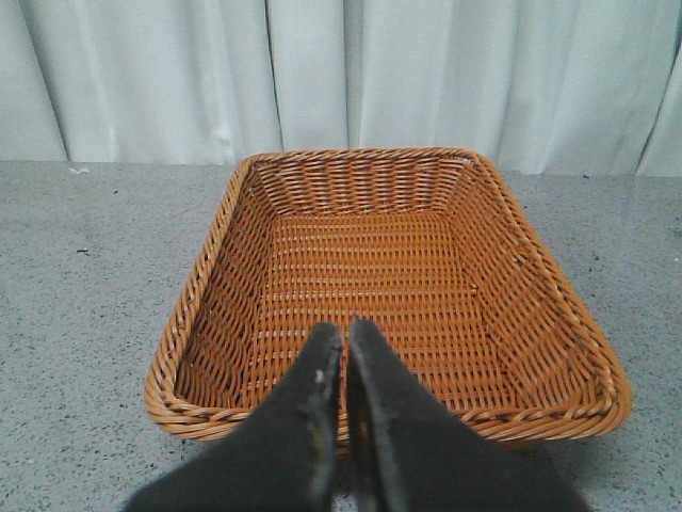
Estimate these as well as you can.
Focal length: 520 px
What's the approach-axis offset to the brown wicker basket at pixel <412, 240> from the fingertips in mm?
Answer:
351
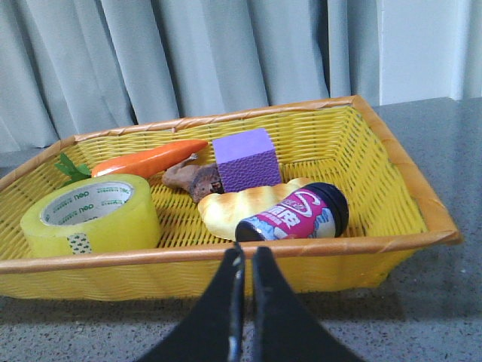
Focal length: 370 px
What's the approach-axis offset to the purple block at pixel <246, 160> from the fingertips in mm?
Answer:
240
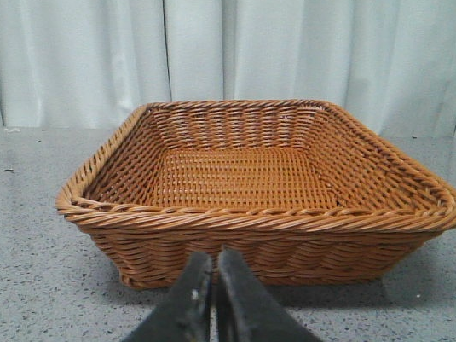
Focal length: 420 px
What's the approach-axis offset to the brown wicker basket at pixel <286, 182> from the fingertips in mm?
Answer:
296
